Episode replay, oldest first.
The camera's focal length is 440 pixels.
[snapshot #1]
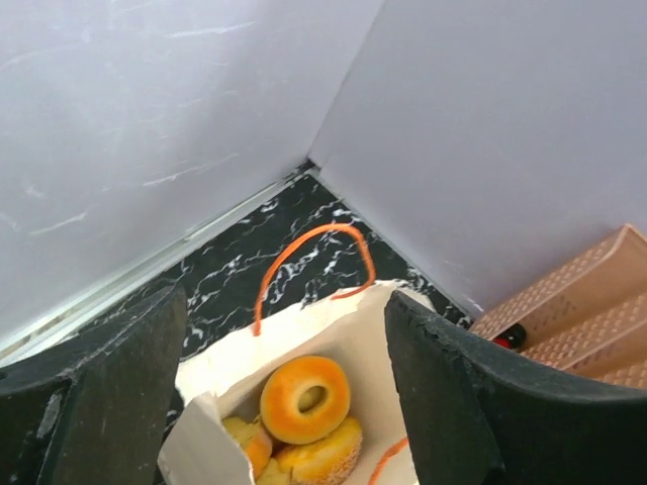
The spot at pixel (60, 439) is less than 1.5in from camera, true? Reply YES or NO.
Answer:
NO
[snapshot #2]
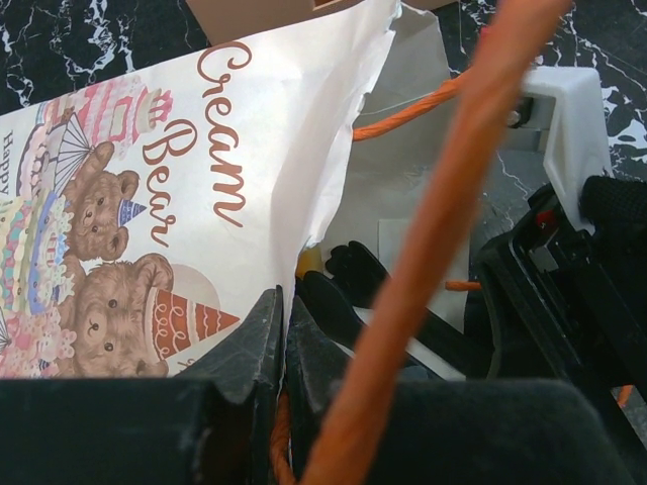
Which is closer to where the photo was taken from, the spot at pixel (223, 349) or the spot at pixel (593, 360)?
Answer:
the spot at pixel (223, 349)
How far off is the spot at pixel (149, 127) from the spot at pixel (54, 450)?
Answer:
8in
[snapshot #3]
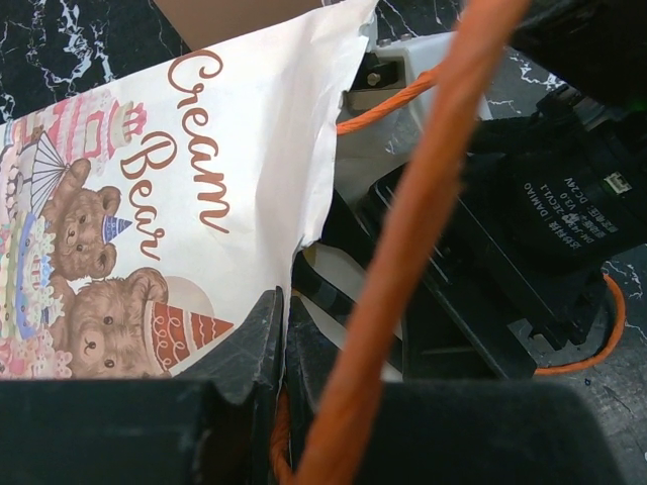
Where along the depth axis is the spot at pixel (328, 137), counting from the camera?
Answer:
5in
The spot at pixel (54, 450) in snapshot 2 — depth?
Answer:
1in
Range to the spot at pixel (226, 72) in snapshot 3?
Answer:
7in
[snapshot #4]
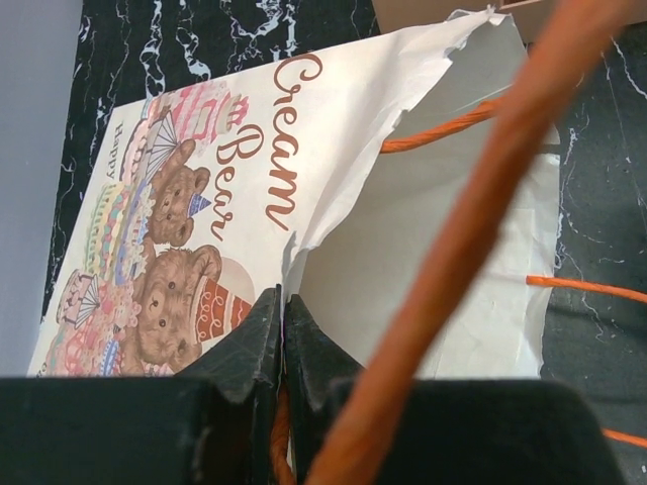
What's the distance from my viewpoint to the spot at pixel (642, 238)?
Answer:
11in
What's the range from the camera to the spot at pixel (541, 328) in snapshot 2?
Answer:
6in
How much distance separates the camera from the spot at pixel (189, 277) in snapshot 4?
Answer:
8in
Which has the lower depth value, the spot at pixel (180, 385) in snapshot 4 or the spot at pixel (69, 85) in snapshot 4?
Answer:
the spot at pixel (180, 385) in snapshot 4
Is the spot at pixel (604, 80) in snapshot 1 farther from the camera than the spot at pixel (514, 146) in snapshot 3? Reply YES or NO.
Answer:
YES
